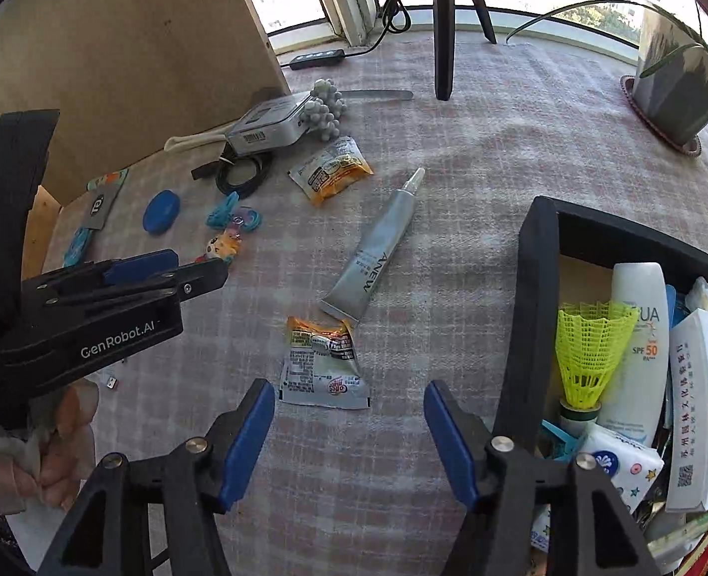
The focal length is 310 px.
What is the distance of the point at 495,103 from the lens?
9.01 inches

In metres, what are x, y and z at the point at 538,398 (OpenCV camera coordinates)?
(0.087, 0.050, 0.119)

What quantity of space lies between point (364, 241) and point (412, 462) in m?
0.148

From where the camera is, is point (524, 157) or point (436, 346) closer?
point (436, 346)

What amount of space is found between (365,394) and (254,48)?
0.319 metres

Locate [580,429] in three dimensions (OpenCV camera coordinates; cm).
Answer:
(12.7, 7.7, 12.4)

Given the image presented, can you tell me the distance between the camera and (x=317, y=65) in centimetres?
29.5

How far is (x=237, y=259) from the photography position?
238 millimetres

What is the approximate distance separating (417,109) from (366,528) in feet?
1.103

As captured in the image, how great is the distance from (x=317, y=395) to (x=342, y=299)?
0.064 m

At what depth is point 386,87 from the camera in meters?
0.262

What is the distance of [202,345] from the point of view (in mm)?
224

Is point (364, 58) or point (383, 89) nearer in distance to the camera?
point (383, 89)

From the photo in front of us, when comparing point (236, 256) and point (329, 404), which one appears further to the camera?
point (236, 256)

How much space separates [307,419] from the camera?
0.621 feet

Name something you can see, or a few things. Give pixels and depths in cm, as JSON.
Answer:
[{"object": "snack packet", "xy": [324, 364], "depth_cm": 18.9}, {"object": "black box", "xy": [537, 272], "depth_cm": 14.0}]

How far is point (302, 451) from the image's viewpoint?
0.183 m

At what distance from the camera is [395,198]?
0.677 feet
